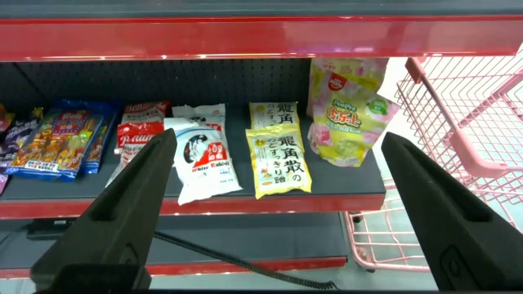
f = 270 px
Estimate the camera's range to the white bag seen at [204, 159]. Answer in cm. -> 58.3 cm, roughly.
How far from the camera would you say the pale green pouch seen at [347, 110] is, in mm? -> Close to 546 mm.
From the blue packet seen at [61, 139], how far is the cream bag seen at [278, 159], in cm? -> 51.9 cm or so.
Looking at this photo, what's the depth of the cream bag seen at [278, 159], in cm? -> Estimated at 61.7 cm.
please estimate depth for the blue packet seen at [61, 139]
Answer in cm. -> Roughly 63.4 cm.
